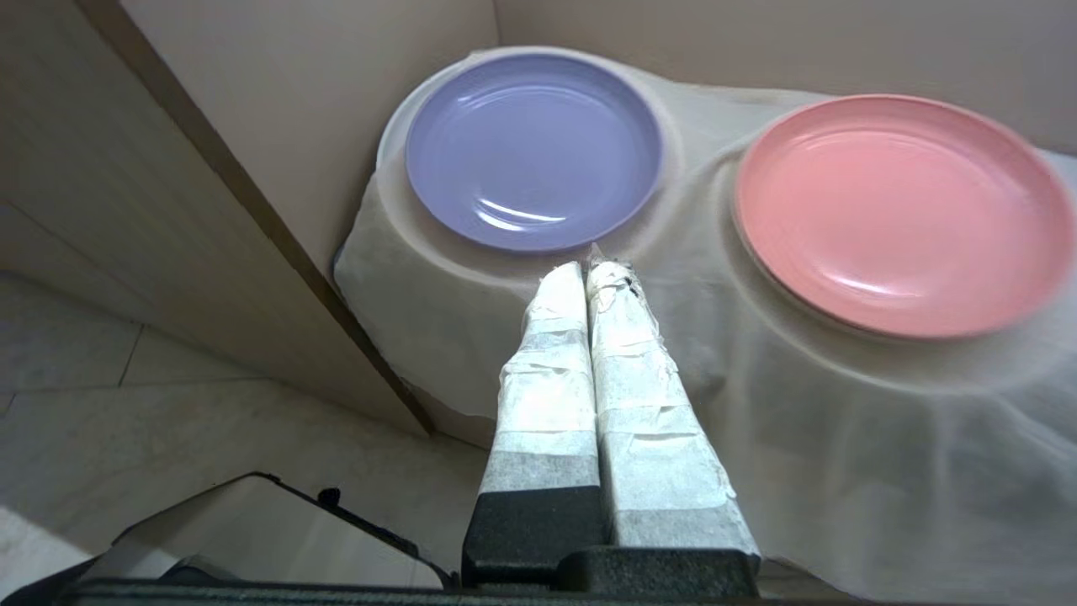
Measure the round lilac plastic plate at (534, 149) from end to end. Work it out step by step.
Real span ≈ 20.2 cm
Opposite edges: (408, 180), (659, 119)
Apparent span = √((659 - 408)² + (180 - 119)²) = 258 px
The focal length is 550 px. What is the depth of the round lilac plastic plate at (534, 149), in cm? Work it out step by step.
Depth = focal length × real span / apparent span = 550 × 20.2 / 258 = 43.1 cm
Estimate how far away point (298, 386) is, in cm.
85.9
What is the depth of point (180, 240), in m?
0.441
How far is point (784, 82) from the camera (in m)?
0.525
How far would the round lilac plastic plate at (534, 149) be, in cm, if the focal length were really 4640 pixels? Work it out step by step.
Depth = focal length × real span / apparent span = 4640 × 20.2 / 258 = 363.3 cm
